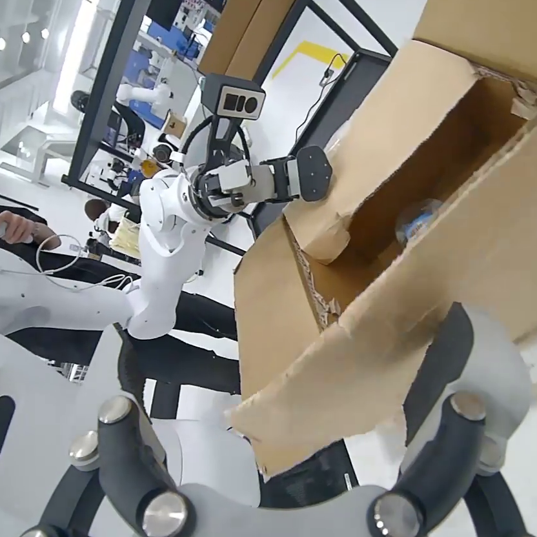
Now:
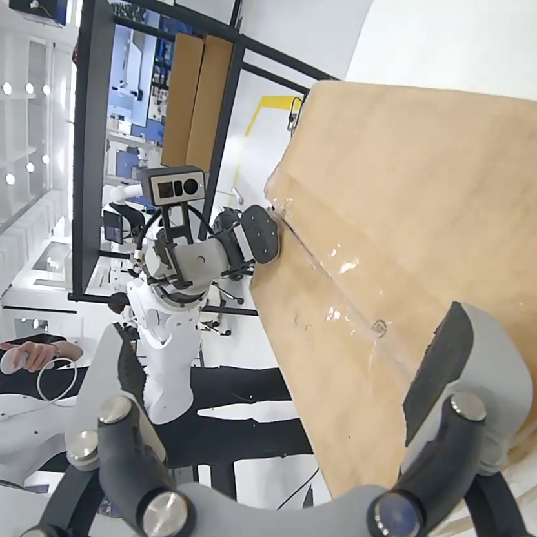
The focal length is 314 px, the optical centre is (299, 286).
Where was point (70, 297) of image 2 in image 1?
[64, 180]
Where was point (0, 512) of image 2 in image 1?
out of view
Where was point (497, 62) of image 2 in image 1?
out of view
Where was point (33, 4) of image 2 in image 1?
out of view
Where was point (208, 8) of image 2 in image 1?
out of view
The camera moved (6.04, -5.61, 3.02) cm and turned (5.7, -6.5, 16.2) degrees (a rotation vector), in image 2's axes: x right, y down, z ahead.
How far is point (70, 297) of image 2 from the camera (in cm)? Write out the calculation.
Match in image 1: (64, 180)
Lens distortion: too large to triangulate
Estimated depth ~ 82.2 cm
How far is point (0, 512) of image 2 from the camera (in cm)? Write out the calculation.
Match in image 1: out of view, so can't triangulate
Estimated depth ~ 30.9 cm
